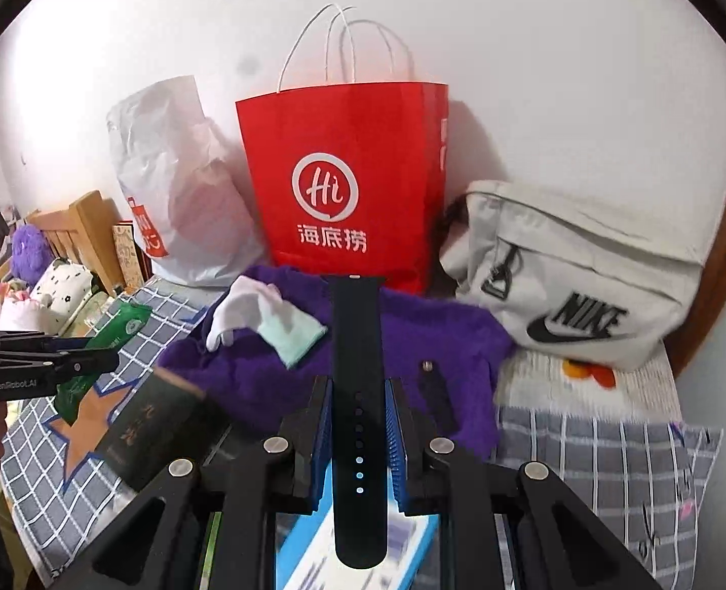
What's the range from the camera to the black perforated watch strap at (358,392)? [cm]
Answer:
11.3 cm.
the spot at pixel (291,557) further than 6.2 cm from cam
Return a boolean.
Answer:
True
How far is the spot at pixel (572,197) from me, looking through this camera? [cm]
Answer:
34.0 cm.
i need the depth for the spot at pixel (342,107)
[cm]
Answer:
27.4 cm.
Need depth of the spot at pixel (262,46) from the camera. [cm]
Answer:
34.4 cm.
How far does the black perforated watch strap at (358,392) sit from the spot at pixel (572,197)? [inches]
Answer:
15.8 in.
